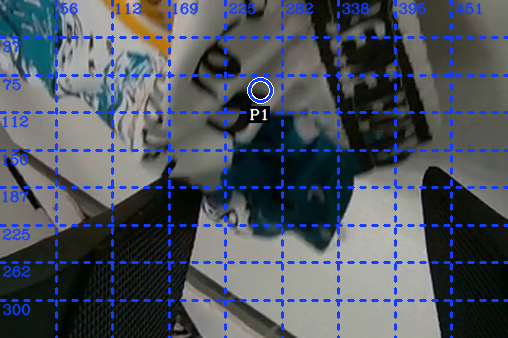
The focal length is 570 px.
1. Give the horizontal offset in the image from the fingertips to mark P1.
10 millimetres to the left, more or less.
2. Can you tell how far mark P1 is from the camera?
Depth: 124 millimetres.
